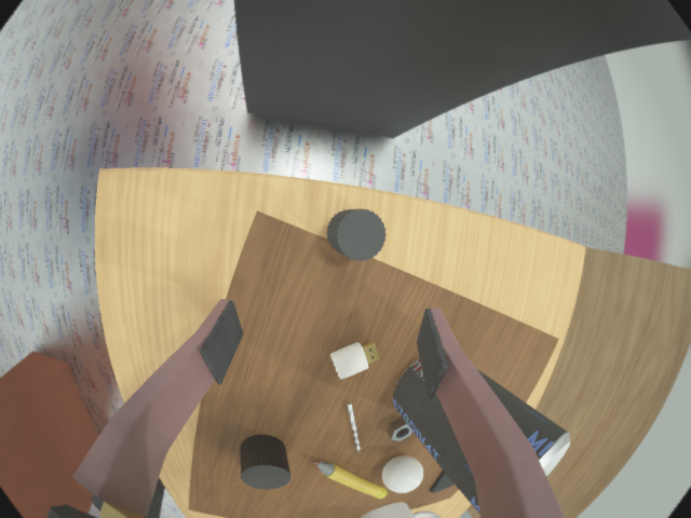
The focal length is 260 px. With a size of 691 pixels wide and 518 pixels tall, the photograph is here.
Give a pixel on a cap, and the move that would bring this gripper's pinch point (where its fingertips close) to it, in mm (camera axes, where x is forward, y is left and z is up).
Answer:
(356, 233), offset (15, -14, 41)

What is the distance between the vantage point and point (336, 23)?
0.996 ft

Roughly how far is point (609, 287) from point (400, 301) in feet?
1.753

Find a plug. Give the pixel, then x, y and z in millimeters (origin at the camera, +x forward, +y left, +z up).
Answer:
[354,358], at (150, -6, -62)

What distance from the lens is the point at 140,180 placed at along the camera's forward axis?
106 millimetres

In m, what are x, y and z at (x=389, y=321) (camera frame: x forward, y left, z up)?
(0.165, -0.029, -0.041)

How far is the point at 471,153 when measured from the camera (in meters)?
1.018

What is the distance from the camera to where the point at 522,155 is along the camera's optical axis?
3.713 ft

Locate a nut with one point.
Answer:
(395,427)

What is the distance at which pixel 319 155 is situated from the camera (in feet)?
2.725

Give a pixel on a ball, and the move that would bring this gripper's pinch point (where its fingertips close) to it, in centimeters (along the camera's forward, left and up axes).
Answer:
[403, 474], offset (5.9, -5.9, -16.3)

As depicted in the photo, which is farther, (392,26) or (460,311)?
(392,26)

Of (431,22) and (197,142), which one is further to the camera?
(197,142)

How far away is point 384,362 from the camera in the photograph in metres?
0.170

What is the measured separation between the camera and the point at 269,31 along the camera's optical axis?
1.064 feet

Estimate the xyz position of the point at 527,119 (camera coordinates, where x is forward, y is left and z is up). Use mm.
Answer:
(1117, -1099, 845)

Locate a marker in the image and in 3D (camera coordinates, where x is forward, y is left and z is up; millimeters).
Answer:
(350, 479), at (171, -4, -199)

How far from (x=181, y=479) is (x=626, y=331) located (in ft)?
2.365

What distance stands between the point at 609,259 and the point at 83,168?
5.167 feet

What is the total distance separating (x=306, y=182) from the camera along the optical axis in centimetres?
13.5

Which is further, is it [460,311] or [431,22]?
[431,22]

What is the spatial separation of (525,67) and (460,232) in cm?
43.8
